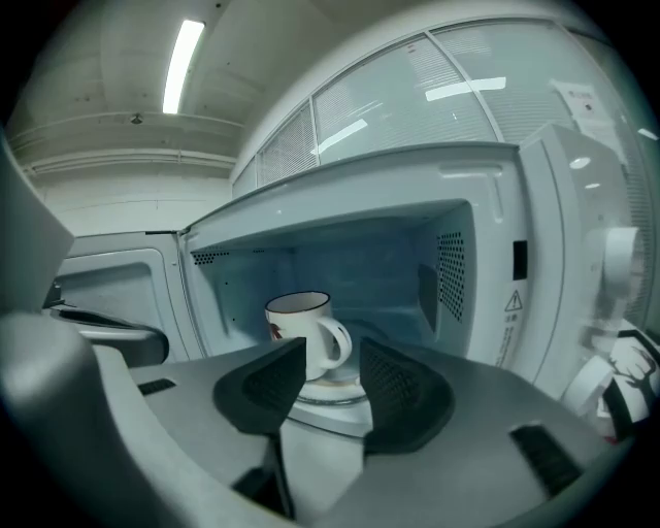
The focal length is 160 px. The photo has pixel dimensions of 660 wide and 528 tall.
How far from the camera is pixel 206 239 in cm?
14.3

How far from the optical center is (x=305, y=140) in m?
1.122

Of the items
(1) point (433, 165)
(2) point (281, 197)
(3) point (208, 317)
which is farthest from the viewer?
(3) point (208, 317)

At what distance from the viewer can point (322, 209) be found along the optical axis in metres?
0.094

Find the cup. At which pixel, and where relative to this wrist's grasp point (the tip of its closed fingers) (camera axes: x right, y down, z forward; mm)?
(303,330), offset (-18, 13, 37)

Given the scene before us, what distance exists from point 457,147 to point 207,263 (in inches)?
11.10

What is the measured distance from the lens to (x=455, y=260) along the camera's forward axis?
0.097 metres

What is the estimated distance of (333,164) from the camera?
86 mm

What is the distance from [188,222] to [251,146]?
1601 millimetres

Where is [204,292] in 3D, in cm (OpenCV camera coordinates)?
(-17.1, 4.1, 17.8)

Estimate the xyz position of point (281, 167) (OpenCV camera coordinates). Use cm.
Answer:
(-49.0, -95.3, 138.5)

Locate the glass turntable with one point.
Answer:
[332,397]

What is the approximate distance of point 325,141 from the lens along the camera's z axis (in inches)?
39.12

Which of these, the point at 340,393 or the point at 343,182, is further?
the point at 340,393

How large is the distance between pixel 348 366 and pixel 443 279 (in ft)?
0.527

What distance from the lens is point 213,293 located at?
0.193 m

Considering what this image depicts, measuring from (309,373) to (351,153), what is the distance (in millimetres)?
1108

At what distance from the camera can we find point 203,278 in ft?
0.585

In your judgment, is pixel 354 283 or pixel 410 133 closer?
pixel 354 283
